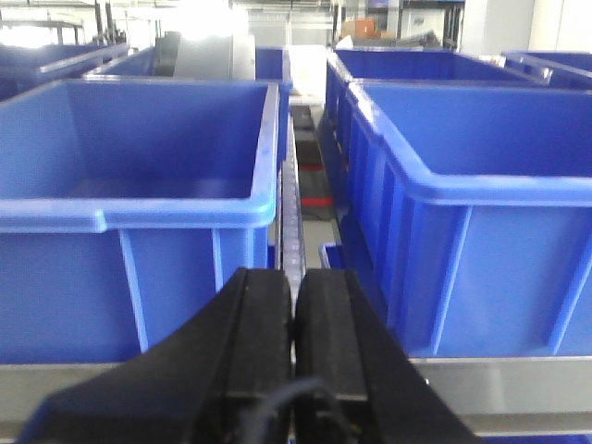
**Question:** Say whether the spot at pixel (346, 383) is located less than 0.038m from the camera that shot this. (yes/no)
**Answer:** no

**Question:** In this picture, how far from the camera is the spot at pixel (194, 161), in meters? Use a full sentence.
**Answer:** The z-distance from the camera to the spot at pixel (194, 161) is 0.752m.

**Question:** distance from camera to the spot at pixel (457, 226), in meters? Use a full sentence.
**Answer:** In camera coordinates, the spot at pixel (457, 226) has a depth of 0.336m.

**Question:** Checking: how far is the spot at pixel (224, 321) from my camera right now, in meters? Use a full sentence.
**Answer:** The distance between the camera and the spot at pixel (224, 321) comes out to 0.089m.

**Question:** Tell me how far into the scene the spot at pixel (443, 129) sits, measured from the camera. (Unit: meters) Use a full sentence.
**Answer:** From where the picture was taken, the spot at pixel (443, 129) is about 0.711m away.

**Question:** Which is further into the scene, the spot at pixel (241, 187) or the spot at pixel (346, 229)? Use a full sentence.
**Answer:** Between the spot at pixel (241, 187) and the spot at pixel (346, 229), the one lying at greater depth is the spot at pixel (241, 187).

